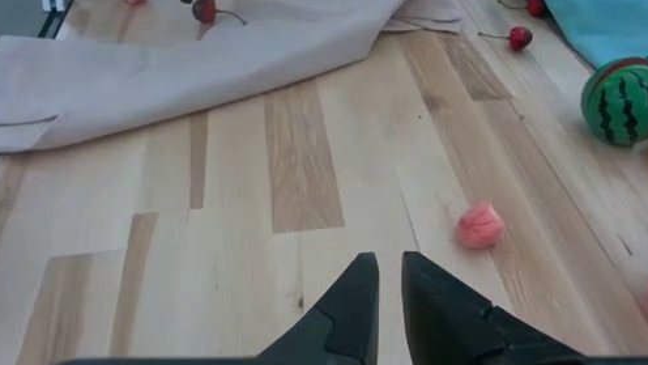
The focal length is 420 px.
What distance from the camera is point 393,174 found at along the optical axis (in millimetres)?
297

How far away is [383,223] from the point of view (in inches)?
10.61

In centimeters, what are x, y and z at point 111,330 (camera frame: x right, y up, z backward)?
(-10.9, -7.6, -22.2)

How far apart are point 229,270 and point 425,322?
18.0cm

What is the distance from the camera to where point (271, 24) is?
404 mm

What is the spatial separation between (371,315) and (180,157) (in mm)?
260

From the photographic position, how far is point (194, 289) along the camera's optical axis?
9.36 inches

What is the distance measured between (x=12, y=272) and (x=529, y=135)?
0.358 metres

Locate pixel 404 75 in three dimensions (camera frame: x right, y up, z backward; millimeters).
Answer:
(72, 95, -376)

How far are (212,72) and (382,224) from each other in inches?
7.22

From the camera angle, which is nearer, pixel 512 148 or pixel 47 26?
pixel 512 148

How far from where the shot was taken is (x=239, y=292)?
23.7 cm

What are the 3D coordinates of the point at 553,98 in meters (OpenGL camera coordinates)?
(0.200, 0.073, -0.358)

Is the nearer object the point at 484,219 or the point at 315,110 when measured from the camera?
the point at 484,219

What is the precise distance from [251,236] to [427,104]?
0.186 metres

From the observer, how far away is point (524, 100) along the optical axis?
356mm

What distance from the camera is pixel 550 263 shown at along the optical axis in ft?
0.822

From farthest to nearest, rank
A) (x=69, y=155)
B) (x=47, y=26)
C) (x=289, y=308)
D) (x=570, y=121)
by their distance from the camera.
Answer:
(x=47, y=26) > (x=570, y=121) > (x=69, y=155) > (x=289, y=308)

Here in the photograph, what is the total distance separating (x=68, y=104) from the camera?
323mm

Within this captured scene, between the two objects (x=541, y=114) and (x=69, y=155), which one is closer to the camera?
(x=69, y=155)

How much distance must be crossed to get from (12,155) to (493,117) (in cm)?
35.7

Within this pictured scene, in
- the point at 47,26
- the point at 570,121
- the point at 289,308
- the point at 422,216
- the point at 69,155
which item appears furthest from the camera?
the point at 47,26

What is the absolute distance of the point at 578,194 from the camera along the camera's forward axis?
0.288 meters
